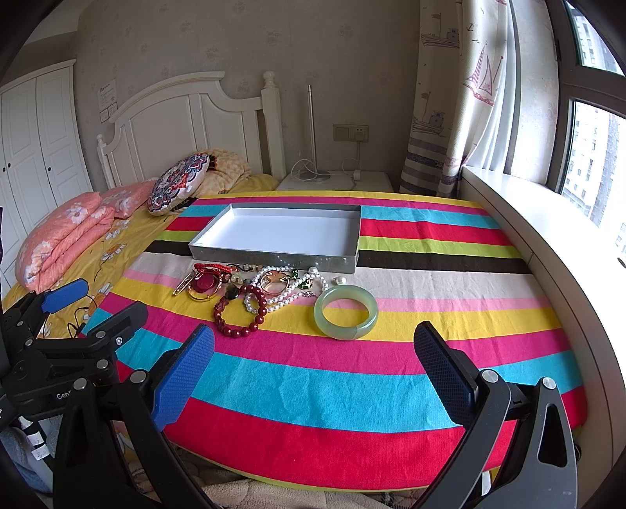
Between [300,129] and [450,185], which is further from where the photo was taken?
[300,129]

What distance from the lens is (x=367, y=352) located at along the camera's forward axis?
0.820 ft

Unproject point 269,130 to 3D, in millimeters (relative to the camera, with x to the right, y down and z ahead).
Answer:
(-226, -643, 1072)

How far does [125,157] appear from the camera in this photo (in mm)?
1232

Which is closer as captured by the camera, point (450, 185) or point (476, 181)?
point (476, 181)

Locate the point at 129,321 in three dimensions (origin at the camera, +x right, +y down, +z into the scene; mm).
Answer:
(-120, 40, 118)

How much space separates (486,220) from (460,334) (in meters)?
0.36

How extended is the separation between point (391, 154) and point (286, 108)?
0.58 metres

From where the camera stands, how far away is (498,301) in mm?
279

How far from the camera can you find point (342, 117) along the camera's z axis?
40.48 inches

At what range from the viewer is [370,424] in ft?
0.60

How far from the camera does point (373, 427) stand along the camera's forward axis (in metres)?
0.18

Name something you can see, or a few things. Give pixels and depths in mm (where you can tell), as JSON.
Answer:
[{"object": "empty tray", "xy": [274, 262], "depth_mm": 368}, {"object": "jade bangle", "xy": [345, 311]}]

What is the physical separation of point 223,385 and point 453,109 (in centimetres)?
97.7

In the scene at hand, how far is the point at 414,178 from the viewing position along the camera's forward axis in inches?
33.46

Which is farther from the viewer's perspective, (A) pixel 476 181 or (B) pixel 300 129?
(B) pixel 300 129

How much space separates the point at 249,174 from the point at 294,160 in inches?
9.97

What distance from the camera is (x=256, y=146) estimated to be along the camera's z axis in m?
1.14
